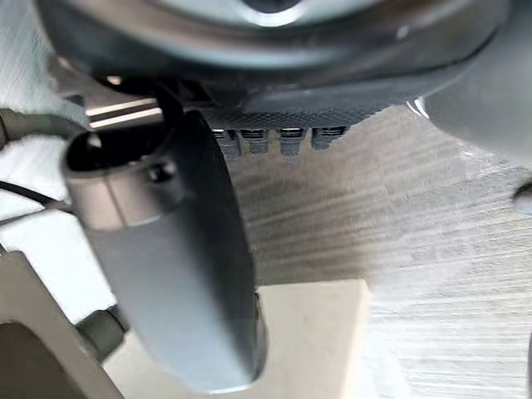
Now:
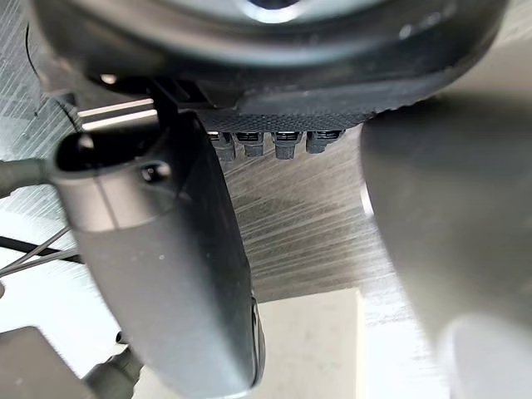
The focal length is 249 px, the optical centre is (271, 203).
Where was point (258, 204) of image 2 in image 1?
[268, 184]
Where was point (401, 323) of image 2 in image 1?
[408, 321]
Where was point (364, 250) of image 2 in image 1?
[372, 241]
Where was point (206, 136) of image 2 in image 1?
on the gripper
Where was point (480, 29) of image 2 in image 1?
on the gripper
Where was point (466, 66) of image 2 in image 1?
on the gripper
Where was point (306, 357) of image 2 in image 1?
[299, 340]
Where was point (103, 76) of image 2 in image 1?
on the gripper
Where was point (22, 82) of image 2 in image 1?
hidden
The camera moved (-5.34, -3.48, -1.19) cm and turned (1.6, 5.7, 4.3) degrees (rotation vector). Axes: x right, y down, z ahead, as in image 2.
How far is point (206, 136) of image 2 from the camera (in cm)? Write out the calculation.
Same point in image 1: it moves with the camera, so can't triangulate
Estimated depth ~ 6.5 cm
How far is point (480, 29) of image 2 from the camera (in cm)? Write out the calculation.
Same point in image 1: it moves with the camera, so can't triangulate
Estimated depth ~ 4.7 cm
